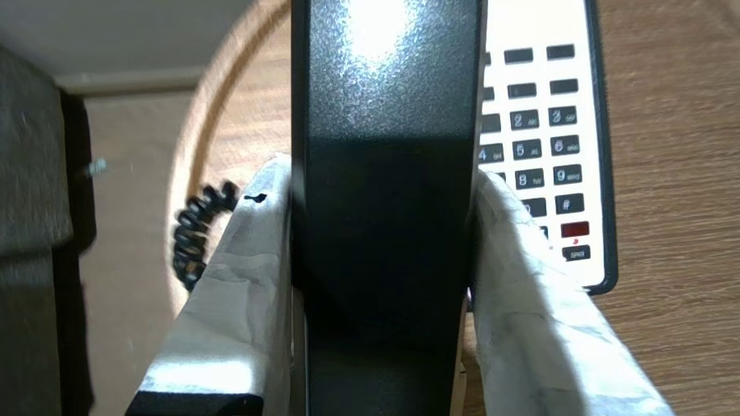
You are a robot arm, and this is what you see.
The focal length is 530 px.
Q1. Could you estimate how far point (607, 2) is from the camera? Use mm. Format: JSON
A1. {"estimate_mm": 330}

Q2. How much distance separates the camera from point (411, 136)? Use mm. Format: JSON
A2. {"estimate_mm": 111}

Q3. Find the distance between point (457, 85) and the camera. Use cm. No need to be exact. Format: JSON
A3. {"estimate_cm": 11}

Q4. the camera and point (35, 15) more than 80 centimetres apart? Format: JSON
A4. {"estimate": false}

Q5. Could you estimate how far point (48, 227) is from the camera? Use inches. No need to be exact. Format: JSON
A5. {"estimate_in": 27}

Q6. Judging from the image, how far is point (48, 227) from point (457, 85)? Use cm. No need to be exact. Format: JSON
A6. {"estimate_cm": 73}

